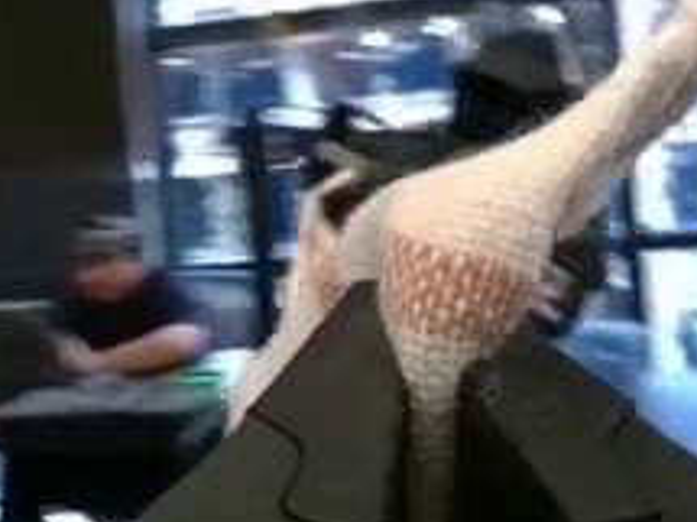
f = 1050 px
Prompt: Quick one: depth of the person at pixel (111,319)? I need it in m. Leave out the unit.
Response: 2.92

Prompt: Is the spot at pixel (21,432) less than 1 m from the camera? (yes/no)
Response: No.

Prompt: Depth reading at the spot at pixel (186,192)? I need it in m. Leave out the unit.
Response: 3.55

Prompt: I need to know which of the spot at pixel (202,235) and the spot at pixel (416,429) is farther from the camera.
Response: spot at pixel (202,235)

Prompt: What distance is the spot at pixel (128,147) from the camera at? I need it in m. Leave out the unit.
Response: 3.44

Prompt: The spot at pixel (432,322) vs the spot at pixel (377,89), which is nearer the lens?
Response: spot at pixel (432,322)

